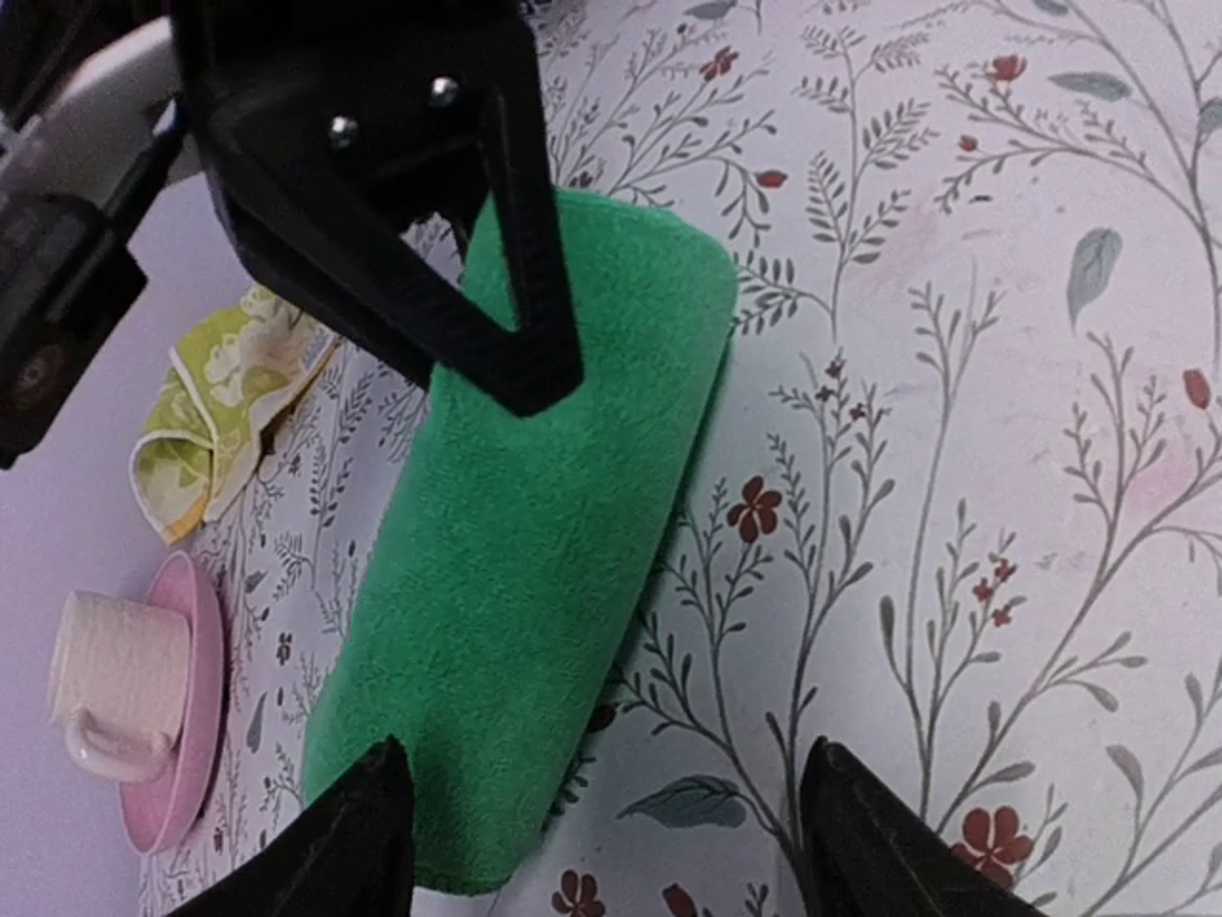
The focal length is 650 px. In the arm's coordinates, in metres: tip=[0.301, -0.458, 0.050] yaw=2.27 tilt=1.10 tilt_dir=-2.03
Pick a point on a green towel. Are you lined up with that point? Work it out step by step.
Green towel: pixel (524, 526)
Where the gripper would land if it went straight down: (735, 774)
Error right in the image ≈ -0.014 m
Error up in the image ≈ 0.044 m
Image right, in the arm's axes = (cos(yaw), sin(yaw)) = (cos(2.27), sin(2.27)) = (-0.644, 0.765)
Image up, in the arm's axes = (-sin(yaw), cos(yaw)) = (-0.765, -0.644)
Move = error right * image right + error up * image up = -0.014 * (-0.644, 0.765) + 0.044 * (-0.765, -0.644) = (-0.025, -0.039) m
New position = tip + move = (0.301, -0.458) + (-0.025, -0.039) = (0.276, -0.497) m
Length of the move = sqrt((-0.025)^2 + (-0.039)^2) = 0.046 m
Lined up (within 0.02 m)? 0.046 >= 0.02, so no
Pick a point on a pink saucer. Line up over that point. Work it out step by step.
Pink saucer: pixel (149, 810)
Where the gripper would land if it went straight down: (735, 774)
Error right in the image ≈ -0.394 m
Error up in the image ≈ -0.055 m
Image right, in the arm's axes = (cos(yaw), sin(yaw)) = (cos(2.27), sin(2.27)) = (-0.644, 0.765)
Image up, in the arm's axes = (-sin(yaw), cos(yaw)) = (-0.765, -0.644)
Move = error right * image right + error up * image up = -0.394 * (-0.644, 0.765) + (-0.055) * (-0.765, -0.644) = (0.296, -0.266) m
New position = tip + move = (0.301, -0.458) + (0.296, -0.266) = (0.597, -0.724) m
Length of the move = sqrt(0.296^2 + (-0.266)^2) = 0.398 m
Lined up before moving (within 0.02 m)? 0.398 >= 0.02, so no
